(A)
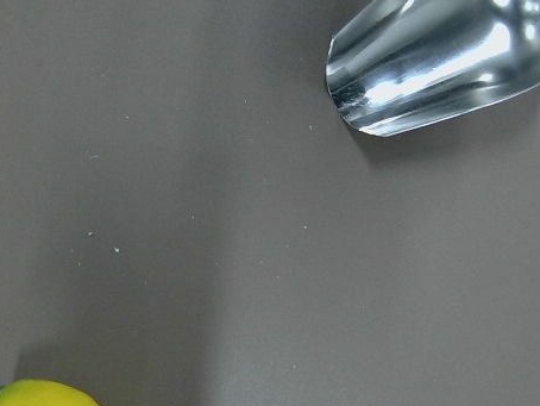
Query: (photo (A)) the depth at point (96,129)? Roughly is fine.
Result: Roughly 350 millimetres.
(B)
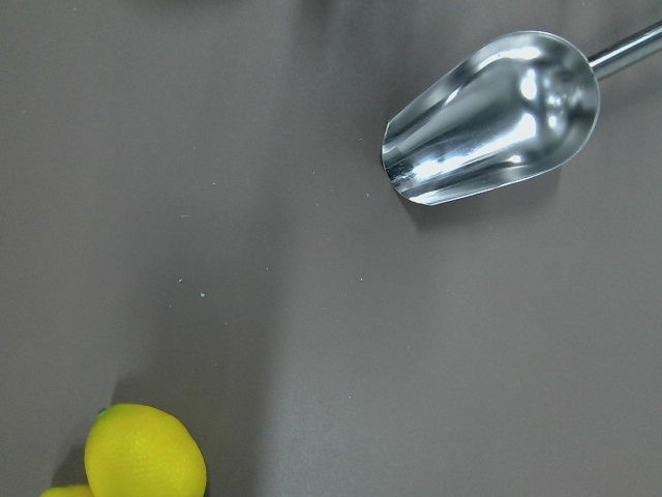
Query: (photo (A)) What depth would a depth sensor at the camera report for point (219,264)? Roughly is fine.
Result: 347 millimetres or so.
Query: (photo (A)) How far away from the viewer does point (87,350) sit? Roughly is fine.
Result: Somewhere near 346 millimetres.
